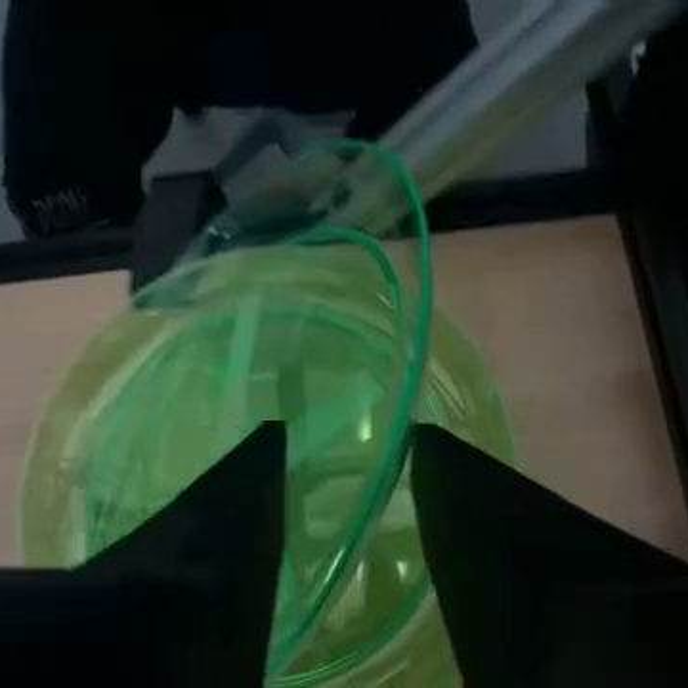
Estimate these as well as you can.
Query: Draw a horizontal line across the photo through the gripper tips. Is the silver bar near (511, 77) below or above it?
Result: In the photo, the silver bar near (511, 77) is above the gripper tips.
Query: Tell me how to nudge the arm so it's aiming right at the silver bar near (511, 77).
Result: Move 4.2 centimetres to the right and 6.7 centimetres up to align with the silver bar near (511, 77).
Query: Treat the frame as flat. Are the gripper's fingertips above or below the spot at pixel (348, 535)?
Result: The gripper's fingertips appear above the spot at pixel (348, 535) in the frame.
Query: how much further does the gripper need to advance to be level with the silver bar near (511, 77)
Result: About 7.4 centimetres along the axis.
